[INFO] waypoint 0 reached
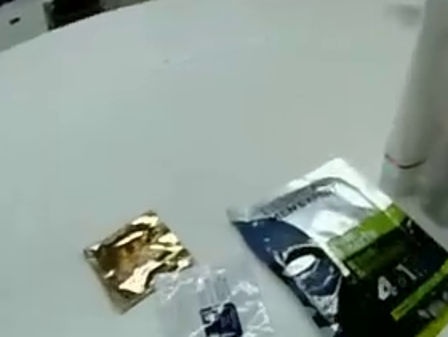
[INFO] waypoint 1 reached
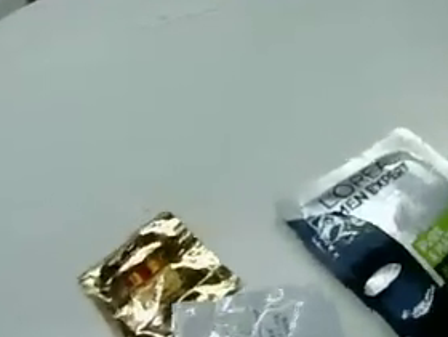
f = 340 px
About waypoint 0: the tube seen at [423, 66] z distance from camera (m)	0.185
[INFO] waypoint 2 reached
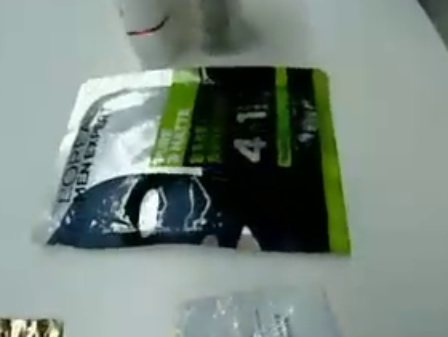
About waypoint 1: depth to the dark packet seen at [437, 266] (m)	0.142
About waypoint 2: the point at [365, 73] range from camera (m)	0.204
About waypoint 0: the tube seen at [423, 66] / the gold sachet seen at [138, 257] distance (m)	0.230
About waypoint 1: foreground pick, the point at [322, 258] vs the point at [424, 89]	point at [322, 258]
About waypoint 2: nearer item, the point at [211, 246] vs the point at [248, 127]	point at [211, 246]
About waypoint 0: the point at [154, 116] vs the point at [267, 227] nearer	point at [267, 227]
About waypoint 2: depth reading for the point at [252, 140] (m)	0.176
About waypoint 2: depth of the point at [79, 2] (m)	0.313
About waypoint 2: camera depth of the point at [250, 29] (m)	0.239
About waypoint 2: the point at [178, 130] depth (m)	0.184
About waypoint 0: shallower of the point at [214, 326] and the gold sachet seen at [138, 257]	point at [214, 326]
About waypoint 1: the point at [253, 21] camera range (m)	0.369
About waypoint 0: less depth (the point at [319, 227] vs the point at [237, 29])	point at [319, 227]
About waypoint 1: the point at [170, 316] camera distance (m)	0.145
